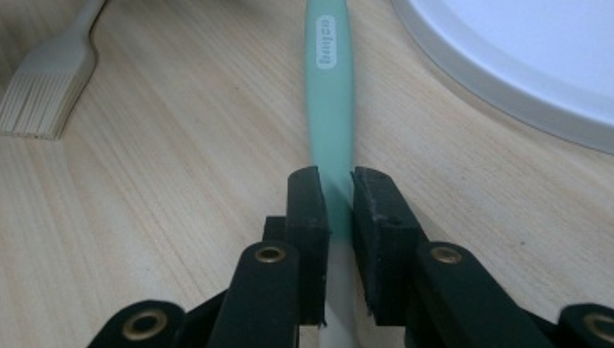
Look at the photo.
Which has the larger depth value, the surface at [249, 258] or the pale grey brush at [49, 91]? The pale grey brush at [49, 91] lies farther out.
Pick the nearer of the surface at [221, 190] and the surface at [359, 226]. That would be the surface at [359, 226].
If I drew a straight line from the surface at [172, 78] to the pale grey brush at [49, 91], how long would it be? Somewhere around 5.3 centimetres.
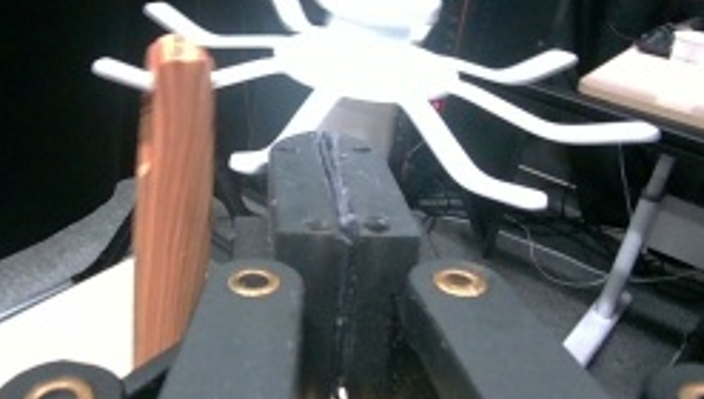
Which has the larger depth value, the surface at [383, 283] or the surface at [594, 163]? The surface at [594, 163] lies farther out.
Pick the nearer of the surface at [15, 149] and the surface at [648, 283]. That would be the surface at [15, 149].
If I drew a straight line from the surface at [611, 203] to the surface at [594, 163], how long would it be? Somewhere around 13.7 centimetres.
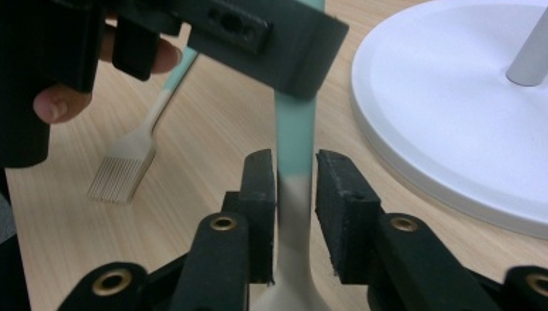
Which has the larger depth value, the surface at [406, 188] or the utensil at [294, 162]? The surface at [406, 188] lies farther out.
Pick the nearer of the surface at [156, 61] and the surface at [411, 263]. That would be the surface at [411, 263].
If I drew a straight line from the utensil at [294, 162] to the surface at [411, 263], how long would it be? Somewhere around 3.8 centimetres.
